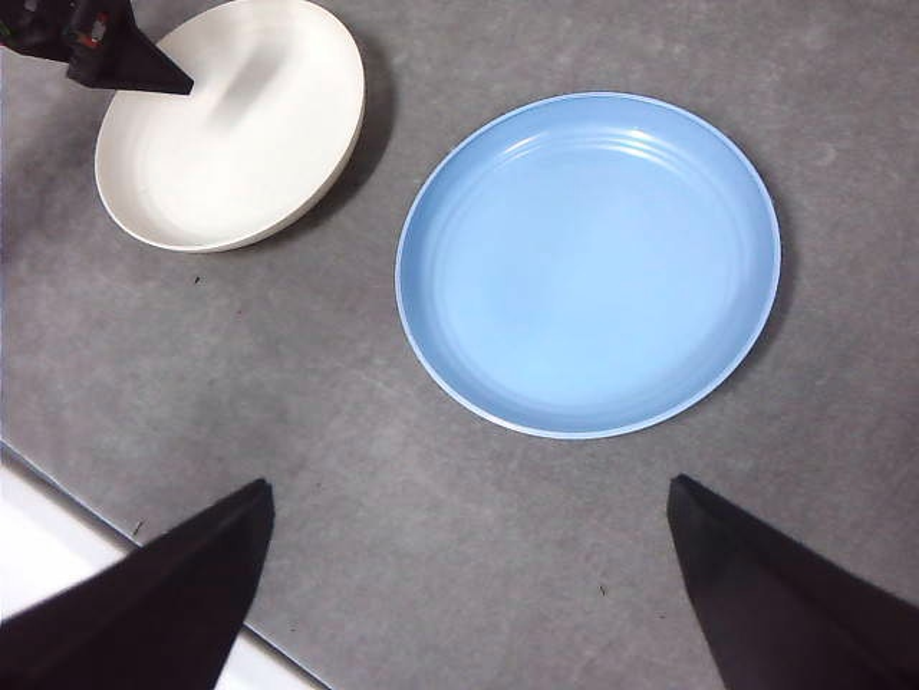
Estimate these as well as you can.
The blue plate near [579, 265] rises 0.022 meters from the table.
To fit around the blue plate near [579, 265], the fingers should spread 0.198 meters.
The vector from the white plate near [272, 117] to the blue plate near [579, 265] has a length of 0.241 meters.
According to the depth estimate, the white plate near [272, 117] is 0.445 meters from the camera.
